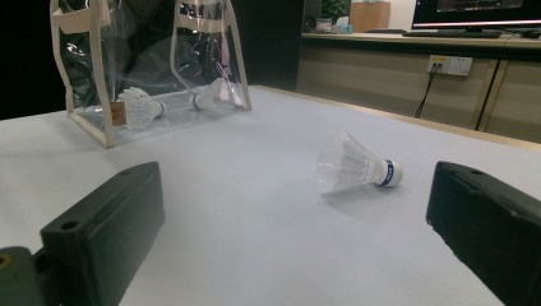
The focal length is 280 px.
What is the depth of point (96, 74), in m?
0.335
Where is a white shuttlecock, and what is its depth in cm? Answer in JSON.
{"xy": [146, 109], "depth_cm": 40.9}
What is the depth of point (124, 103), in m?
0.382
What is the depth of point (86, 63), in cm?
40.8
